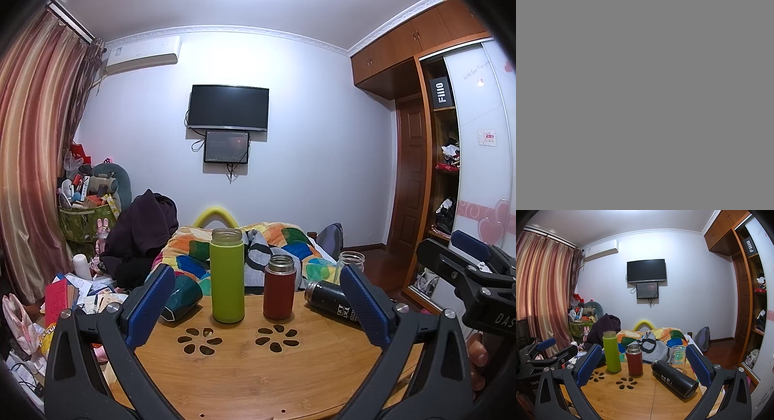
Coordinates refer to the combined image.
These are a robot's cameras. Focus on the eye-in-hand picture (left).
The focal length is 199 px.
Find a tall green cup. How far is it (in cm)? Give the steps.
Location: (226, 278)
Edges: (210, 276), (244, 276)
Span in pixels = 244 - 210 = 34 px
Physical span ~ 6.0 cm
Depth = focal length * physical span / span in pixels = 199 * 6.0 / 34 = 35.1 cm
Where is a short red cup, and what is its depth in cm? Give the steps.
Location: (279, 287)
Edges: (263, 286), (295, 287)
Span in pixels = sqrt((295 - 263)**2 + (287 - 286)**2) = 32 px
Physical span ~ 5.9 cm
Depth = focal length * physical span / span in pixels = 199 * 5.9 / 32 = 36.7 cm
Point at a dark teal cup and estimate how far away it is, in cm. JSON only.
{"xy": [182, 299], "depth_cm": 33.0}
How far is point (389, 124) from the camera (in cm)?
204.7
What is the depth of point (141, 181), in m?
1.68
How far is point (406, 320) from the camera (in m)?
0.05
